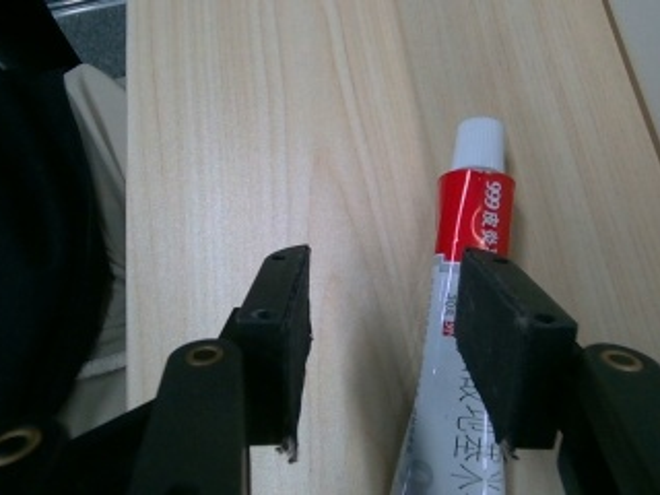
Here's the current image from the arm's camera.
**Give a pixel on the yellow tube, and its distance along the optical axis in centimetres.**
There isn't a yellow tube in this view.

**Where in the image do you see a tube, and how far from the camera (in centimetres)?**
(440, 390), 11 cm

